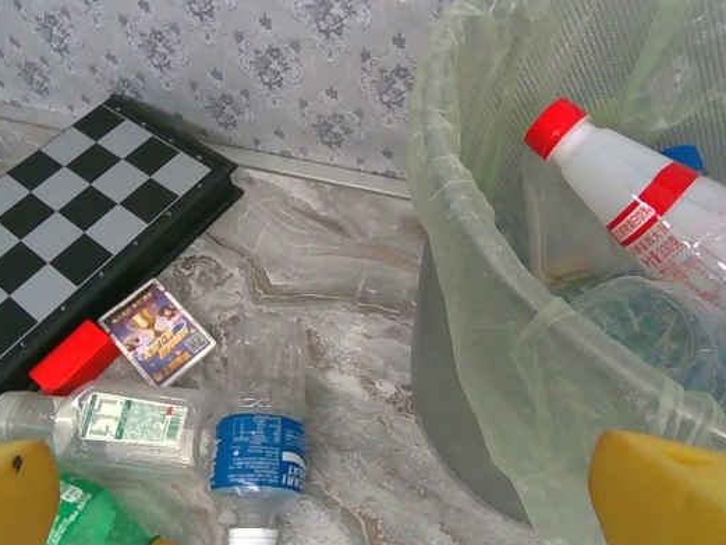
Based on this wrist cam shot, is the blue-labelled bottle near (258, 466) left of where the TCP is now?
yes

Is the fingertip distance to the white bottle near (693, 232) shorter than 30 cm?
yes

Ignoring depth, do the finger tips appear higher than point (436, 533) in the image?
yes

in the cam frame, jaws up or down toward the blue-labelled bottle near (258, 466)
down

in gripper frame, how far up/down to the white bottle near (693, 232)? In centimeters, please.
2.0 cm down

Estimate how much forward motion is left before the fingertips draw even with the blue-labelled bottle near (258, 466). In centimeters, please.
around 18.6 cm

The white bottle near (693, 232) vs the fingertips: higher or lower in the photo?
higher

